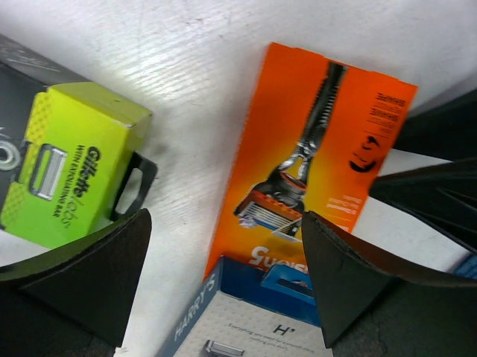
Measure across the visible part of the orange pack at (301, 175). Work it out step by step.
Real span ~ 9.9 cm
Opposite edges: (236, 156), (367, 196)
Span in pixels = sqrt((367 - 236)**2 + (196 - 156)**2) = 137 px
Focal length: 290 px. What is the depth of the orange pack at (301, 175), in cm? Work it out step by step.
Depth = focal length * real span / span in pixels = 290 * 9.9 / 137 = 21.0 cm
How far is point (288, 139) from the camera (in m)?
0.195
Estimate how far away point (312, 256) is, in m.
0.129
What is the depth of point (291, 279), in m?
0.212
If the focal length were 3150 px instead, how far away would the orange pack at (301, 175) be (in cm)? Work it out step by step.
Depth = focal length * real span / span in pixels = 3150 * 9.9 / 137 = 227.6 cm
